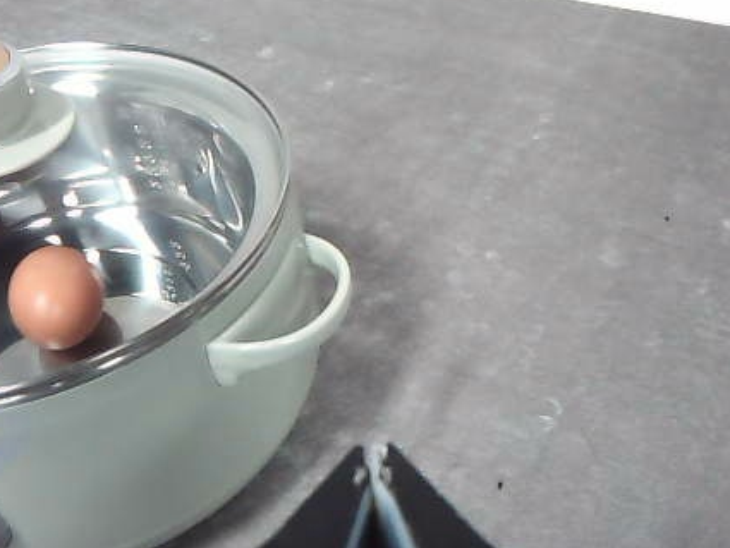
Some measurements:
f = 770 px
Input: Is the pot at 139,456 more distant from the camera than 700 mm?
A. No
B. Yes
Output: A. No
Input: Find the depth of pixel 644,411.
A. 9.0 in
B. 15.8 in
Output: B. 15.8 in
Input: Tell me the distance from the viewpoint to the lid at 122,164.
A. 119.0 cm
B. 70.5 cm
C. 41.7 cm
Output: C. 41.7 cm
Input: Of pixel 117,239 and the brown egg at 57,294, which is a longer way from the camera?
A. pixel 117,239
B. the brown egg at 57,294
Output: A. pixel 117,239
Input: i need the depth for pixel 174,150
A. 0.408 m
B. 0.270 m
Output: A. 0.408 m
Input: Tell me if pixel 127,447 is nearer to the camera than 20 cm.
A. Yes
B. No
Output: B. No
